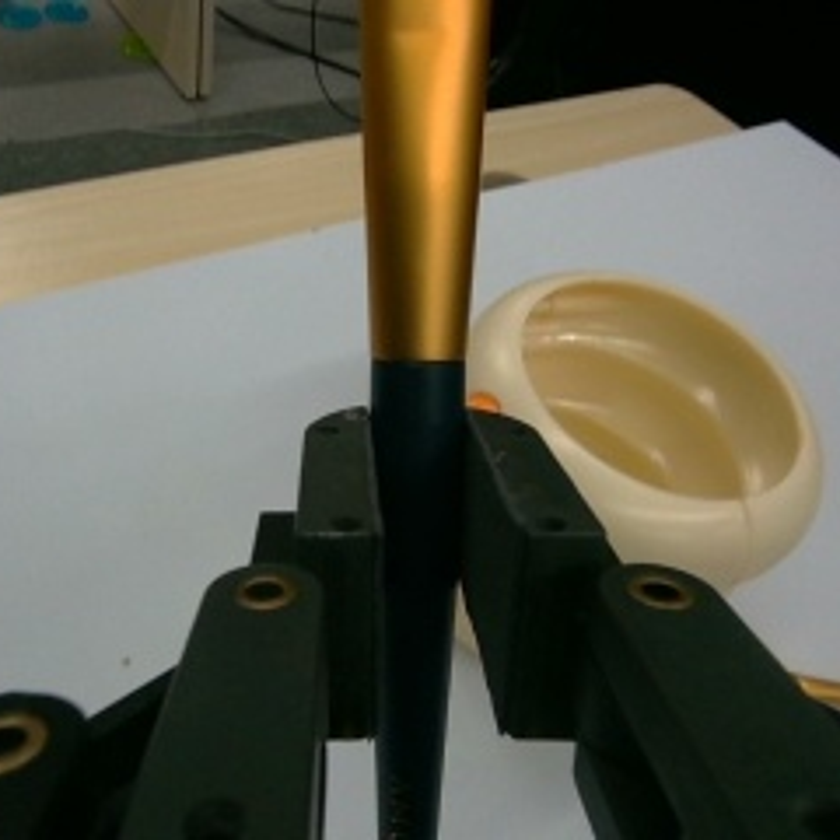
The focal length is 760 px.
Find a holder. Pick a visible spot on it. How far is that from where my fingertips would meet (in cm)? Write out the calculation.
Where the fingertips would meet: pixel (418, 470), depth ≈ 11.4 cm
Holder: pixel (642, 421), depth ≈ 24.3 cm
Forward = object depth - fingertip depth = 24.3 - 11.4 = 12.9 cm
Right of the fingertips ≈ 8.3 cm
Down from the fingertips ≈ -0.7 cm
Distance = √(forward² + right² + down²) = √(12.9² + 8.3² + (-0.7)²) = 15.4 cm
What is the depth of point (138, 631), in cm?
23.5
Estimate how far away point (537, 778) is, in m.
0.229
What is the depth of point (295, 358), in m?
0.319
